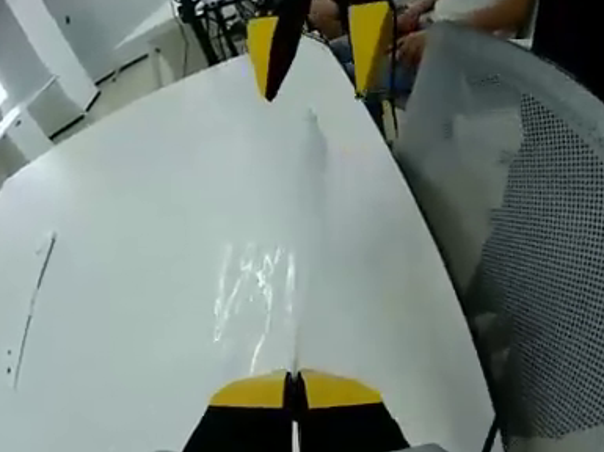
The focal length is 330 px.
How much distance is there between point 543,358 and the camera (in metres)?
0.187

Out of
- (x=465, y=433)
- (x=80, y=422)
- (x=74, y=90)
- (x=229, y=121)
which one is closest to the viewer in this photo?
(x=465, y=433)

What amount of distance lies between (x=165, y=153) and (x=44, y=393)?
1.422 feet

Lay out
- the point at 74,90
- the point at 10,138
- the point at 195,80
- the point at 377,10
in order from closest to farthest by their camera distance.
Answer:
the point at 377,10, the point at 195,80, the point at 10,138, the point at 74,90

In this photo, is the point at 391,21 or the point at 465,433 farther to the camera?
the point at 465,433

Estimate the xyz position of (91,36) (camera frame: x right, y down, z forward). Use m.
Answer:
(-2.800, -2.522, 3.252)

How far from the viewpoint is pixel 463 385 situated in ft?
0.694

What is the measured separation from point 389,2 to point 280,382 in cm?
17.5

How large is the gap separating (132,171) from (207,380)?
41.2 centimetres

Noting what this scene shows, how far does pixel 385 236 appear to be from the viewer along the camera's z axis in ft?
1.035

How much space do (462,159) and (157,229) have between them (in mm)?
374

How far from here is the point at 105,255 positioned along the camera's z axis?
414 millimetres

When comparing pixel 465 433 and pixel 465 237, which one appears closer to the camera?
pixel 465 433

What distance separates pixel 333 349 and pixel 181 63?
8.280 ft

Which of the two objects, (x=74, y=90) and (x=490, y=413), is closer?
(x=490, y=413)

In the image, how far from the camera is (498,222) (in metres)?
0.251

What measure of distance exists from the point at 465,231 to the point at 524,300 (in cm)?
9.2

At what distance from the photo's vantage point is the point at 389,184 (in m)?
0.352

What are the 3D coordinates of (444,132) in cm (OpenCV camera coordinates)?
(14.4, -9.2, 30.3)

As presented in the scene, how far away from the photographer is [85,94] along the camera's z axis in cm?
320.4

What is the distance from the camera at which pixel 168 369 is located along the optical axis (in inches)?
11.22

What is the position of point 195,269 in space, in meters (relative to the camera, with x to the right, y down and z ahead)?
(-0.118, 0.048, 0.354)

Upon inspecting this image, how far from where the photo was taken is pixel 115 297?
36.0 cm
